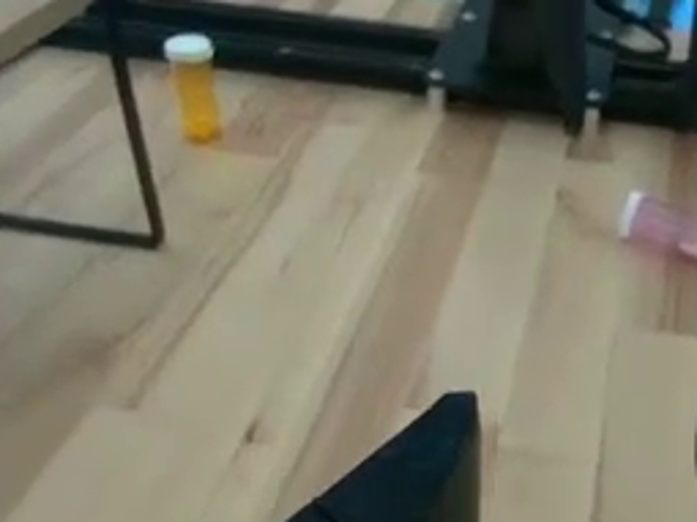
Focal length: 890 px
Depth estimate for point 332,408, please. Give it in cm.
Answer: In this image, the depth of point 332,408 is roughly 39.6 cm.
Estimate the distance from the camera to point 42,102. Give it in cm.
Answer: From the look of it, point 42,102 is 63.8 cm from the camera.
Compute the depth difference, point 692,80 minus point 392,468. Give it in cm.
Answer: Taking point 392,468 as the reference, point 692,80 is farther away by 22.7 cm.
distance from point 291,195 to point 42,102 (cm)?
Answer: Taking depth into account, point 291,195 and point 42,102 are 20.9 cm apart.
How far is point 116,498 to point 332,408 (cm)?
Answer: From point 116,498 to point 332,408 it is 9.3 cm.
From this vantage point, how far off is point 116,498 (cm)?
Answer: In camera coordinates, point 116,498 has a depth of 36.4 cm.
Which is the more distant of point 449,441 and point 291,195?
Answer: In this photo, of point 449,441 and point 291,195, the more distant one is point 291,195.
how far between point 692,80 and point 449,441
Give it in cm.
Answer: Measured point to point, point 692,80 and point 449,441 are 26.4 cm apart.
